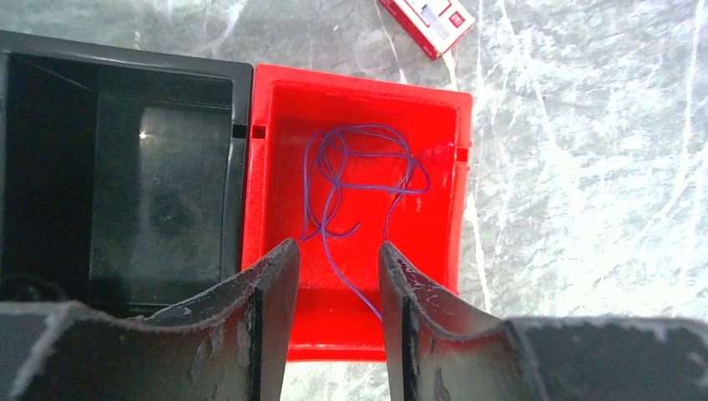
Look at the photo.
1. Distance from the end of the fingers to the black plastic bin seen at (123,129), please.
7.5 inches
2. Side of the red plastic bin seen at (308,102) with respect to the end effector: left or right?
left
3. Distance the end effector must still advance to come level with the red plastic bin seen at (308,102)?
3.7 inches
